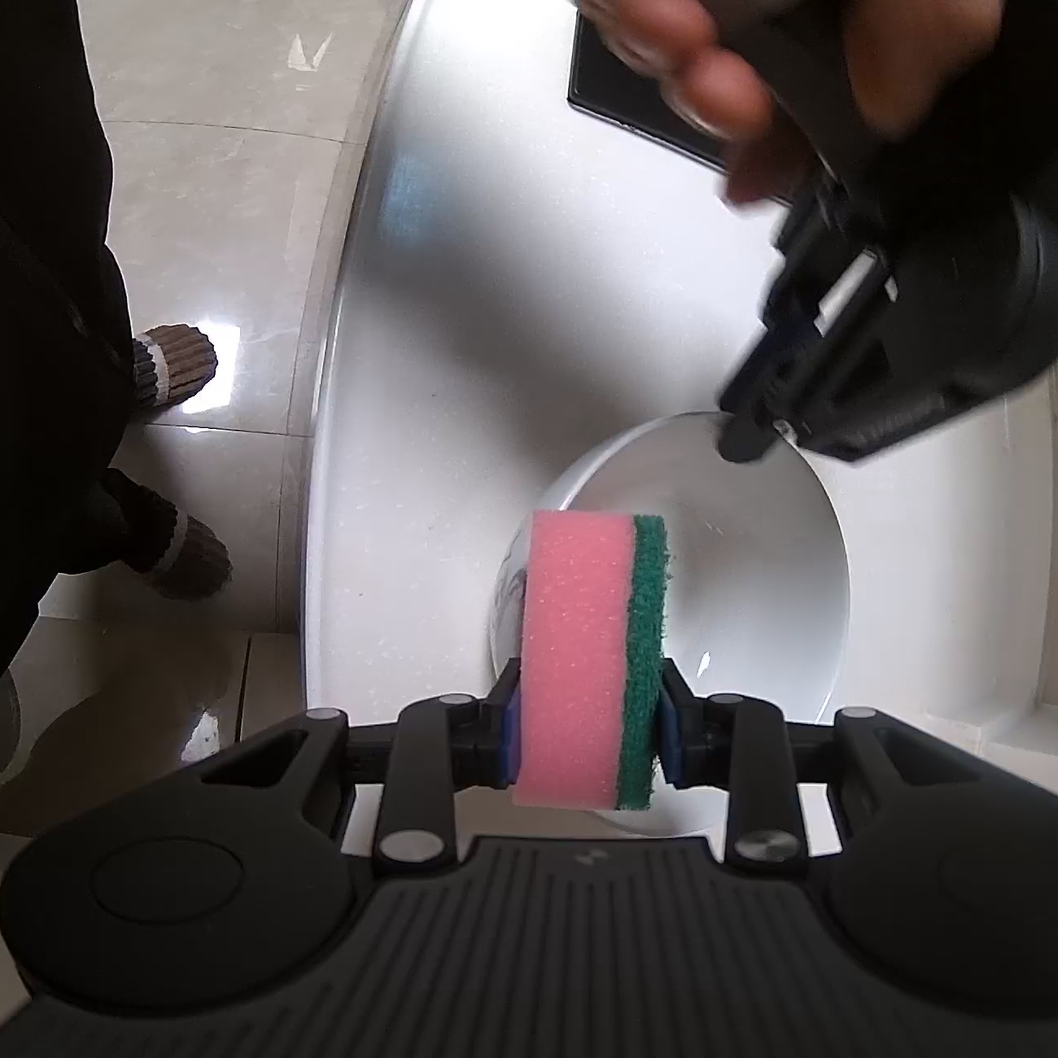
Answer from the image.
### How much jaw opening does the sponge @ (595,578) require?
0.028 m.

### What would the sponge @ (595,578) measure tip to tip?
0.060 m.

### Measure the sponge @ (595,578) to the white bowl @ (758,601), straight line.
0.163 m.

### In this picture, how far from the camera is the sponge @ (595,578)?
0.121 m.

